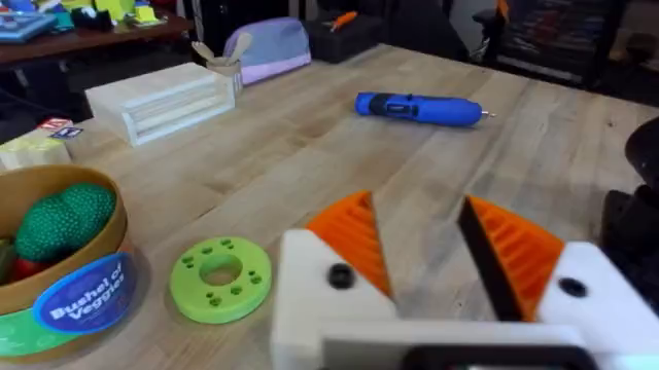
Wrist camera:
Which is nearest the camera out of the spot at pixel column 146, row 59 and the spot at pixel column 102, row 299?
In the comparison between the spot at pixel column 146, row 59 and the spot at pixel column 102, row 299, the closer to the camera is the spot at pixel column 102, row 299.

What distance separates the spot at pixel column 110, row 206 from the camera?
The depth of the spot at pixel column 110, row 206 is 288 millimeters.

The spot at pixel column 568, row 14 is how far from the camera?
From where the picture was taken, the spot at pixel column 568, row 14 is about 1353 millimeters away.

